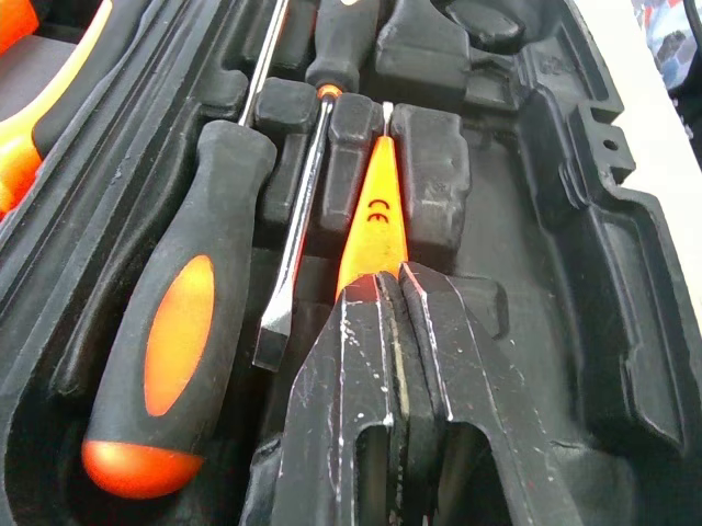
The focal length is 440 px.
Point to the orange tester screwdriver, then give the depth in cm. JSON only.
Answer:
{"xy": [372, 226], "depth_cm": 11.3}

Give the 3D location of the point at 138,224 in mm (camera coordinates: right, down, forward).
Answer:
(-49, -9, 99)

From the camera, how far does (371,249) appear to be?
10.9 cm

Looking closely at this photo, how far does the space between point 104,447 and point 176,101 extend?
0.086 m

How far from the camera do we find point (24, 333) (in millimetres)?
78

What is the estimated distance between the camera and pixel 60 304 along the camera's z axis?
82mm

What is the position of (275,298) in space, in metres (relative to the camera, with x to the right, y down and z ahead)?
(-0.017, 0.008, 0.097)

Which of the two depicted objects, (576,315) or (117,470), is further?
(576,315)

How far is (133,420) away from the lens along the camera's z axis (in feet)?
0.245

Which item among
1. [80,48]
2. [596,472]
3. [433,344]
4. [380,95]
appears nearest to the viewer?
[433,344]

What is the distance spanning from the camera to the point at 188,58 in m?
0.124

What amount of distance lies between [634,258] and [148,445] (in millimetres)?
123

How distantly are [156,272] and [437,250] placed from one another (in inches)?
2.75

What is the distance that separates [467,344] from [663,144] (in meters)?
0.172

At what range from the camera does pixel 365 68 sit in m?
0.154

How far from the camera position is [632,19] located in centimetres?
23.9

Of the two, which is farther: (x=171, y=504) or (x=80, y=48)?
(x=80, y=48)

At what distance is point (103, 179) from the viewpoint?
9.9 centimetres
